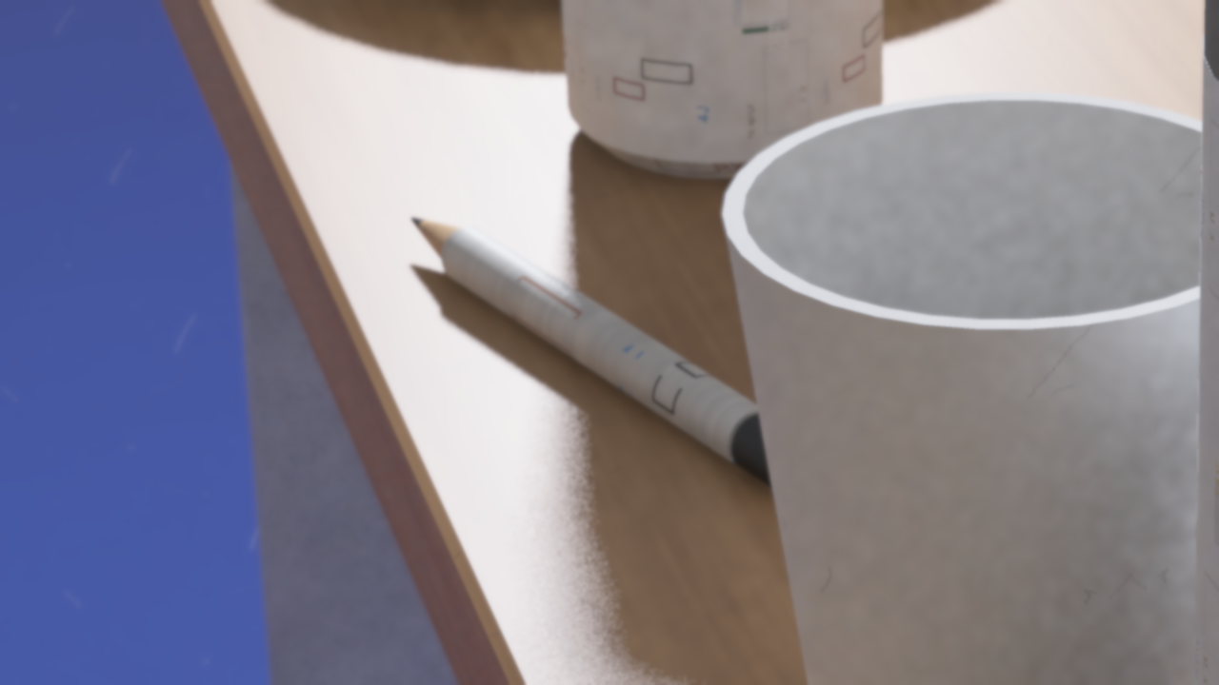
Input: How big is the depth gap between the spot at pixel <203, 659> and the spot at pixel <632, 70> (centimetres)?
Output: About 174 centimeters further away.
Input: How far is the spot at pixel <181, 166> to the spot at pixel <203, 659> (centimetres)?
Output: Roughly 66 centimeters.
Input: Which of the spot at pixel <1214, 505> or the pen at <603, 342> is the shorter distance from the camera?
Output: Pretty sure it's the spot at pixel <1214, 505>.
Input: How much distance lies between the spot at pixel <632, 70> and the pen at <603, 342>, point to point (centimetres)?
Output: ~9 centimeters
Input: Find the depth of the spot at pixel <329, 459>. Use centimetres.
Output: It's 248 centimeters away.
